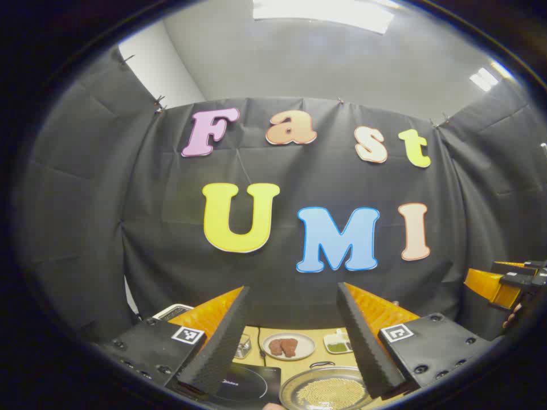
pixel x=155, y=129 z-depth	91.1 cm.
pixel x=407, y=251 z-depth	68.0 cm.
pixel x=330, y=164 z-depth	79.4 cm.
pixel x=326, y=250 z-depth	72.5 cm.
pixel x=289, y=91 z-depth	208.7 cm.
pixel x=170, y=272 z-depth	74.9 cm.
